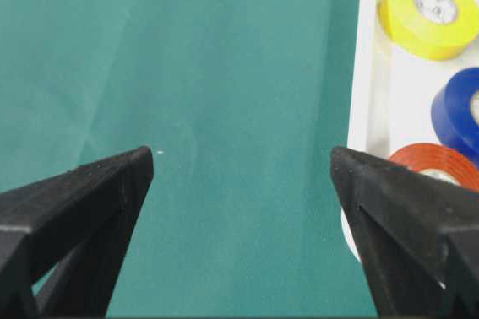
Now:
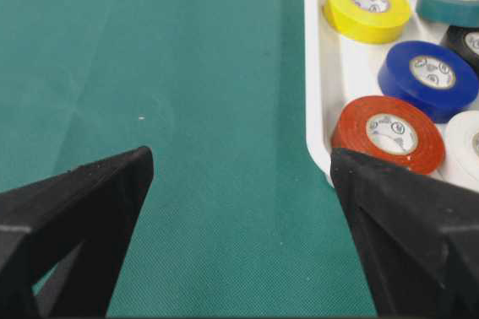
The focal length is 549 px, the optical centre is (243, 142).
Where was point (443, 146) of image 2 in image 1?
out of view
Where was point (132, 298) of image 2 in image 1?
out of view
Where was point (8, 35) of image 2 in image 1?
[18, 30]
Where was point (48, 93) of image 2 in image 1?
[60, 112]
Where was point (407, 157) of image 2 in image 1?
hidden
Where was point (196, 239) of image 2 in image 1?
[208, 310]
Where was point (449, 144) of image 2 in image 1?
out of view
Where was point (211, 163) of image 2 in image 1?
[233, 213]
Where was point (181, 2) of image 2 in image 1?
out of view
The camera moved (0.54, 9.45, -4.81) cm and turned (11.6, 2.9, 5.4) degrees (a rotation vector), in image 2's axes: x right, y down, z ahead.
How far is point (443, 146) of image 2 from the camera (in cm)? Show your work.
Match in image 1: out of view, so can't triangulate
Depth ≈ 37.0 cm
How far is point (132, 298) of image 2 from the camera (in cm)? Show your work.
Match in image 1: out of view, so can't triangulate
Depth ≈ 29.0 cm
